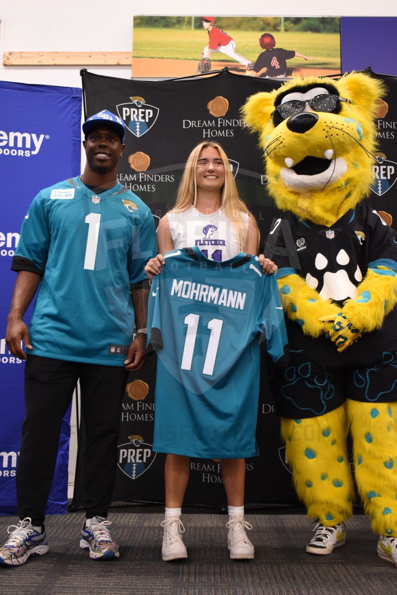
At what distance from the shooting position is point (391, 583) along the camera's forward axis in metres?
1.60

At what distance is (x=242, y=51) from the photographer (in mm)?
3307

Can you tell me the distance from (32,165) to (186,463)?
1.66m

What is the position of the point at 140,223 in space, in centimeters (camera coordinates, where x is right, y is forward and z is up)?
(-23, 203, 29)

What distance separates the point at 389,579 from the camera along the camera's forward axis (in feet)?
5.37

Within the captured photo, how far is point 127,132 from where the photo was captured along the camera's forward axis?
262cm

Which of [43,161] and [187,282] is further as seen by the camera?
[43,161]

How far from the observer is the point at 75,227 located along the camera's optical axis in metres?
1.92

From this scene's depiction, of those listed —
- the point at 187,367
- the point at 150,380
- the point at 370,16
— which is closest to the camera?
the point at 187,367

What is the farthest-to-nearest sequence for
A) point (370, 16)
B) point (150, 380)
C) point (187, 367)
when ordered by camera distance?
point (370, 16), point (150, 380), point (187, 367)

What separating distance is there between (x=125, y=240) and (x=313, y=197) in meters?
0.77

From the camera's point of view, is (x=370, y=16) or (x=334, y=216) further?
(x=370, y=16)

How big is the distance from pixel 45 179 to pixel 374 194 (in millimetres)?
1669

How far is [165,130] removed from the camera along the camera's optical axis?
264cm

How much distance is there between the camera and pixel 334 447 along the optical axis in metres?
1.90

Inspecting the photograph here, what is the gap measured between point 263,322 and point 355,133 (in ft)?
2.78

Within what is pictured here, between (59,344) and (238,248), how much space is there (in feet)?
2.55

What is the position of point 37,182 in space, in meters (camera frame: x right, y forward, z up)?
(-0.81, 2.58, 0.58)

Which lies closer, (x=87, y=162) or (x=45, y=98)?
(x=87, y=162)

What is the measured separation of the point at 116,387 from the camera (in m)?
1.90

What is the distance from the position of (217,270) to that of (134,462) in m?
1.16

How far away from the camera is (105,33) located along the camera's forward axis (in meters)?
3.31

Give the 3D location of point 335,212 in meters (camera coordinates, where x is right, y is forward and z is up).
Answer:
(0.55, 2.05, 0.34)
